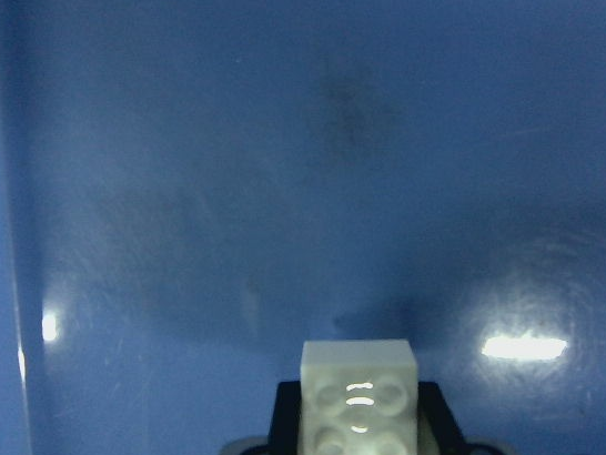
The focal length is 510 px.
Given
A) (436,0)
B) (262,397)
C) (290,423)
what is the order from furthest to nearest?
(262,397) → (436,0) → (290,423)

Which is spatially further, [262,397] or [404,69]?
[262,397]

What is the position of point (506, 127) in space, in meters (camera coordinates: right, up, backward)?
(0.063, 0.031, -0.156)

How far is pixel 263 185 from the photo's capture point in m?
0.165

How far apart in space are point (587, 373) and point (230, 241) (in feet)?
0.410

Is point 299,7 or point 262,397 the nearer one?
point 299,7

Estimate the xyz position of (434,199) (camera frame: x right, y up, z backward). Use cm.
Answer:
(4.2, 0.9, -16.1)

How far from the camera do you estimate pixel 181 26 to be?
16.0cm

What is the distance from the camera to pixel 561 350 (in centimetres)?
16.5

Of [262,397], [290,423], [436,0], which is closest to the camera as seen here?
[290,423]

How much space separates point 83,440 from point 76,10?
0.474ft

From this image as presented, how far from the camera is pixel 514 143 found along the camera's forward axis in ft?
0.513

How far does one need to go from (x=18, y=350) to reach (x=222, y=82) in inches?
4.49

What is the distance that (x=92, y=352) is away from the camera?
17.9 cm

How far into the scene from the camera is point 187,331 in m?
0.175

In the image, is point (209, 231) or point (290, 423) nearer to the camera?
point (290, 423)

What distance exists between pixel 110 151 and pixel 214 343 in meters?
0.072

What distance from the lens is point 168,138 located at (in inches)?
6.52

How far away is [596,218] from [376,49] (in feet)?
0.283

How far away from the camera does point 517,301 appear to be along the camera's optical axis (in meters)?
0.164

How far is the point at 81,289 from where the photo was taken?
0.577ft

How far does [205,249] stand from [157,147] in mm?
36

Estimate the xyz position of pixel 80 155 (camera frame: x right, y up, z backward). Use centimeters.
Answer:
(-7.2, 2.3, -16.9)
